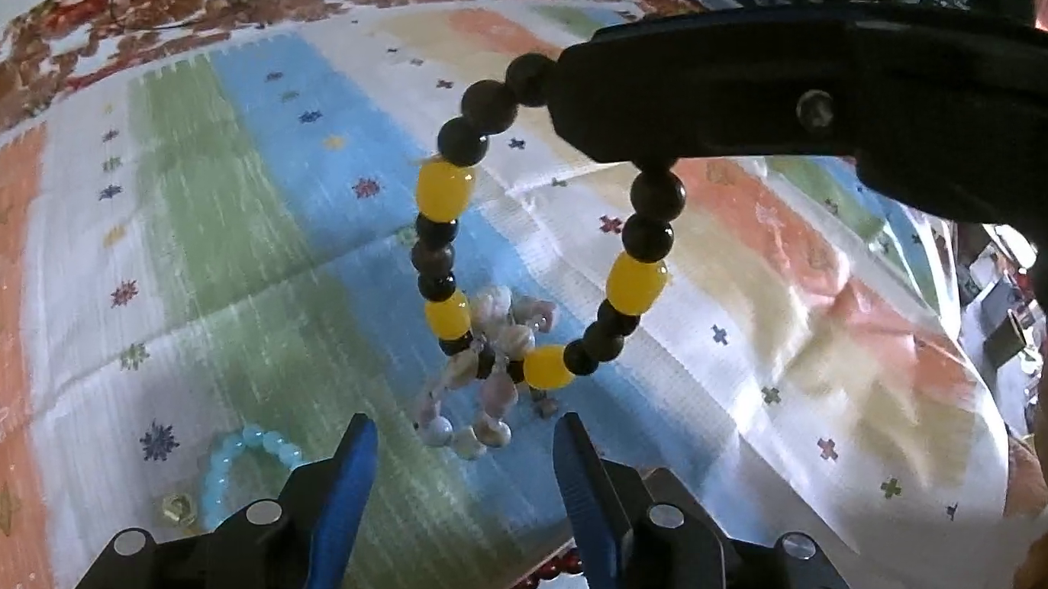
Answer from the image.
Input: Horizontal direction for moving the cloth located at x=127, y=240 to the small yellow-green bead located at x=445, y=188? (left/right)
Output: right
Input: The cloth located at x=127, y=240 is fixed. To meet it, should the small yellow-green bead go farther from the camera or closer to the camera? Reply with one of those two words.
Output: farther
